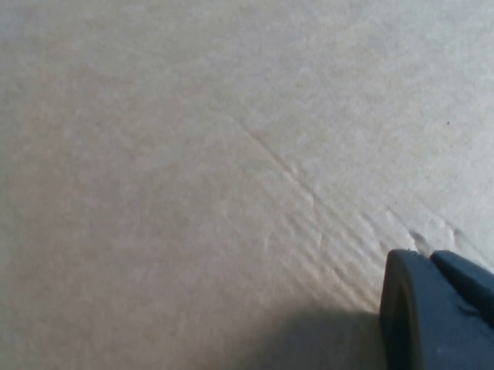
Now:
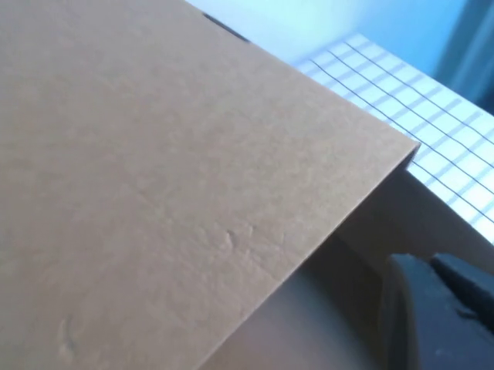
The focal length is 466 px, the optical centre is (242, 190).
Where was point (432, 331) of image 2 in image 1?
on the gripper
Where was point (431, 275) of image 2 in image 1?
on the gripper
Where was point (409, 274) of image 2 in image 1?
on the gripper
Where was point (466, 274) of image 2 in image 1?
on the gripper
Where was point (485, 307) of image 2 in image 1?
on the gripper
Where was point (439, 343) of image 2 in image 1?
on the gripper
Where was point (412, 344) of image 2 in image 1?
on the gripper
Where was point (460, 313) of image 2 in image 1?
on the gripper
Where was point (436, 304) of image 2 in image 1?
on the gripper
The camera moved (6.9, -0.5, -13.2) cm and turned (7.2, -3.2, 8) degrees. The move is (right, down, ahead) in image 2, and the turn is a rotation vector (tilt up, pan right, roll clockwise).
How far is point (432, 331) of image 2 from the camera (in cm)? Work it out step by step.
In image 1: it moves with the camera, so can't triangulate
Depth ≈ 7.9 cm
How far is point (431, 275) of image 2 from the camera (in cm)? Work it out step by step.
In image 1: it moves with the camera, so can't triangulate
Depth ≈ 10.1 cm
